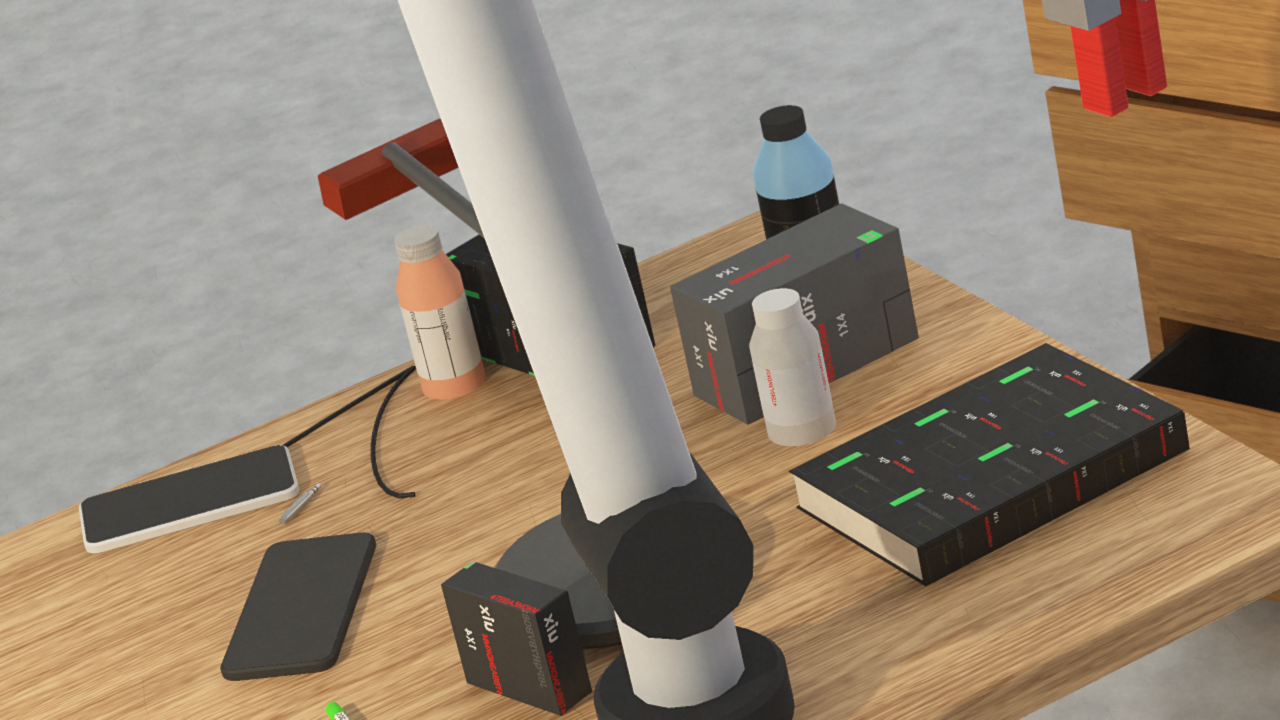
more distant of the bottle seen at (790, 371) / the point at (531, 287) = The bottle seen at (790, 371)
camera depth of the point at (1171, 434) = 2.13 m
viewer distance to the phone seen at (299, 607) = 2.17 m
the box seen at (831, 288) distance from viewpoint = 2.28 m
the point at (336, 609) observed depth = 2.16 m
